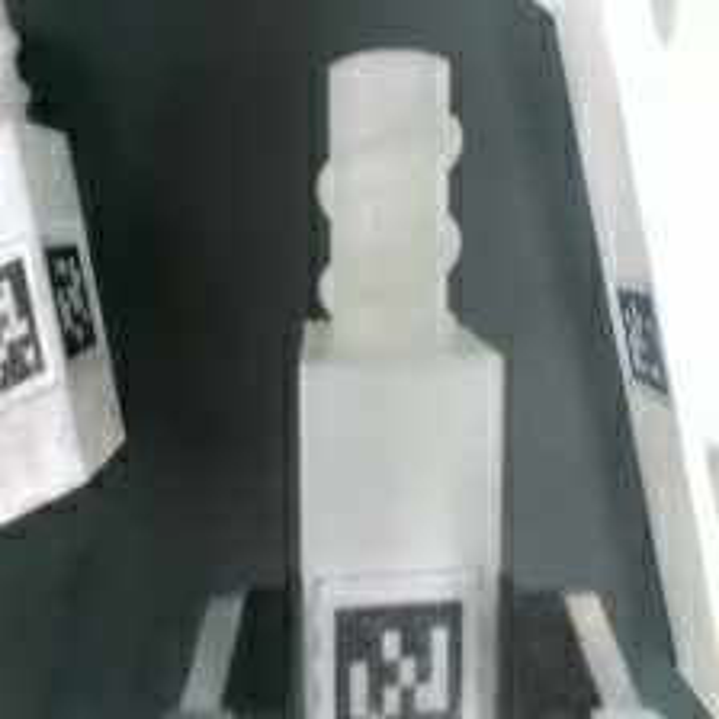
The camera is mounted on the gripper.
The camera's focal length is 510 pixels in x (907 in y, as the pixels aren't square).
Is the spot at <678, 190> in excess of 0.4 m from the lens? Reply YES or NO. NO.
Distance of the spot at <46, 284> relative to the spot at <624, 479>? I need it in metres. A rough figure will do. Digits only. 0.20
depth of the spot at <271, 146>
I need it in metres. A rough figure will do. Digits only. 0.18
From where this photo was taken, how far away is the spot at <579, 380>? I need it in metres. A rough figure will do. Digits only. 0.19
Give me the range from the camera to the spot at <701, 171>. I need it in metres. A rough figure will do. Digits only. 0.18
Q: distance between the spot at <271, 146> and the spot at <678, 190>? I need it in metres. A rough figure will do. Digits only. 0.15
